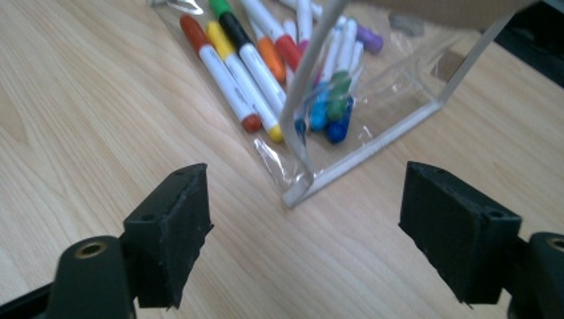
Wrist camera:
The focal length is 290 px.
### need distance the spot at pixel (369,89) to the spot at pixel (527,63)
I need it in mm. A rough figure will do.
about 1868 millimeters

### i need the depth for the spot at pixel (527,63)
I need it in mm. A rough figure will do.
about 1582 millimeters

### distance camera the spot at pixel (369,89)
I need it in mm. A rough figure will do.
about 288 millimeters

